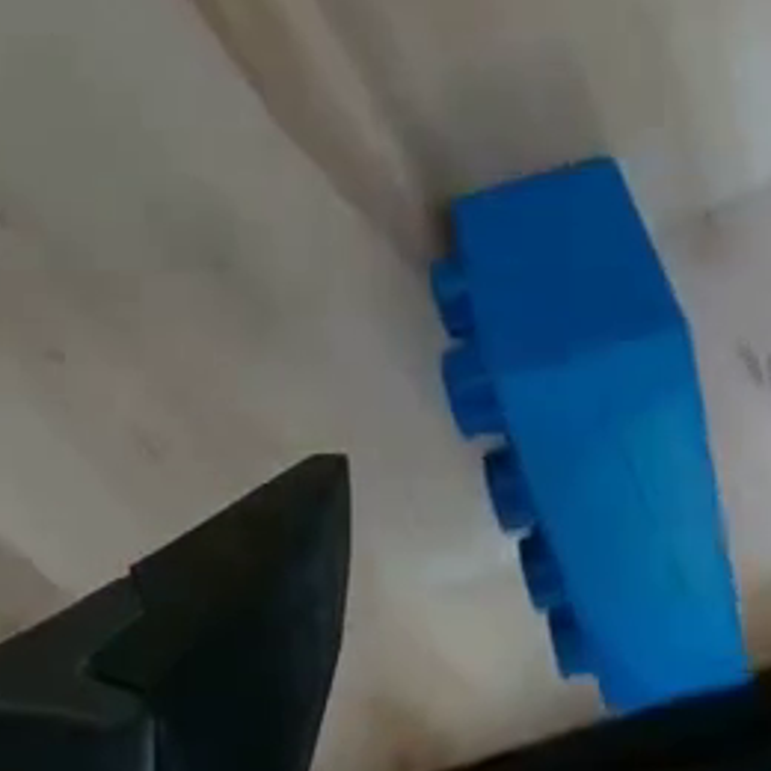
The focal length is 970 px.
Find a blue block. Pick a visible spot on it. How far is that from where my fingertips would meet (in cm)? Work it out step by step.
Where the fingertips would meet: pixel (584, 501), depth ≈ 10.9 cm
Blue block: pixel (570, 378), depth ≈ 9.9 cm
Ahead = object depth - fingertip depth = 9.9 - 10.9 = -1.0 cm
Right of the fingertips ≈ -0.2 cm
Down from the fingertips ≈ -1.4 cm
Straight-line distance = sqrt(ahead^2 + right^2 + down^2) = sqrt((-1.0)^2 + (-0.2)^2 + (-1.4)^2) = 1.7 cm
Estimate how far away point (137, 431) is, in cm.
13.9
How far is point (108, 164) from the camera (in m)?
0.112
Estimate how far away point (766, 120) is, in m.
0.120
